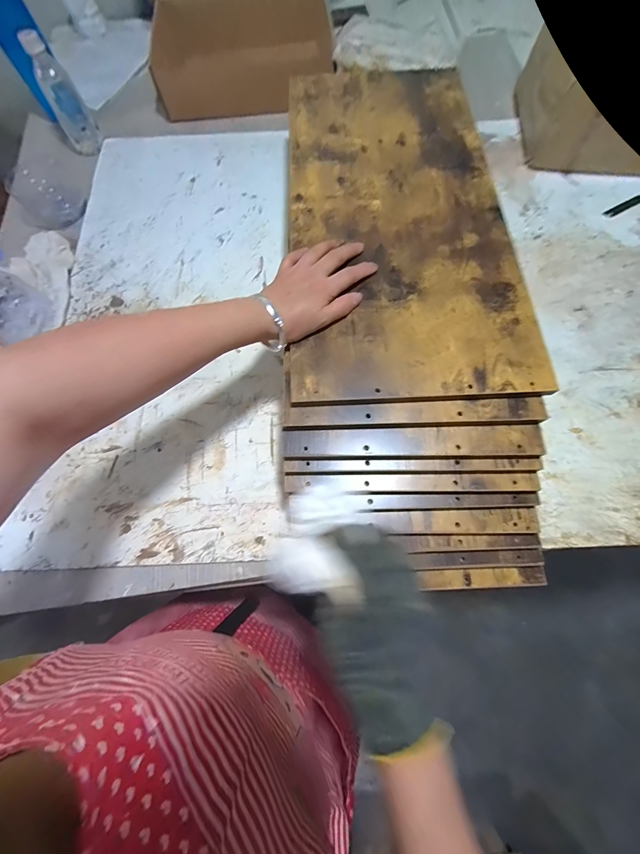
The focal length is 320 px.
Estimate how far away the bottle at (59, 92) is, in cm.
56.8
